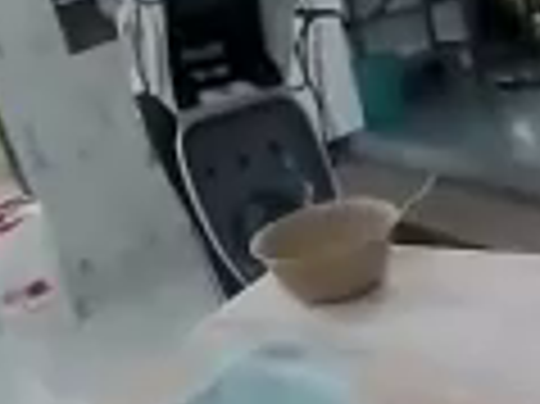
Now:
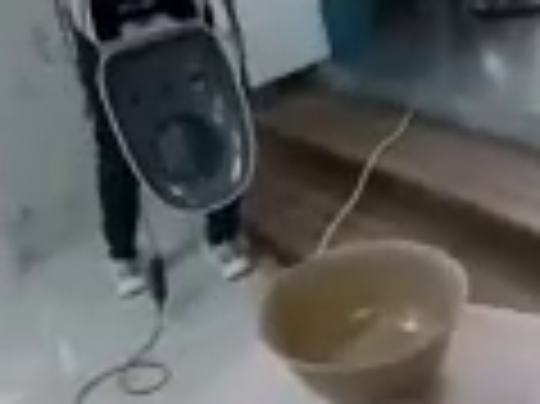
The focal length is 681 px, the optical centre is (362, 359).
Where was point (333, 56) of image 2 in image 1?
[367, 127]
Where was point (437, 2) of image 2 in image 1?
[465, 76]
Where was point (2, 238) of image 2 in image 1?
[62, 287]
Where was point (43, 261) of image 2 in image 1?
[99, 310]
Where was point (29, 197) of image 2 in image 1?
[89, 251]
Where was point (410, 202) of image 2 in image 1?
hidden
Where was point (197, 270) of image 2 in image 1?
hidden
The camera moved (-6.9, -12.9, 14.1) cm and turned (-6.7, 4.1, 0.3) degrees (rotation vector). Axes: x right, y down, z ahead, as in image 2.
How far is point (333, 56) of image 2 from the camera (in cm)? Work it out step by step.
Same point in image 1: (367, 127)
Lens distortion: too large to triangulate
Depth by eye ≈ 271.0 cm
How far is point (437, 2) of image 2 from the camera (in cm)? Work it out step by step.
Same point in image 1: (465, 76)
Lens distortion: too large to triangulate
Depth by eye ≈ 307.0 cm
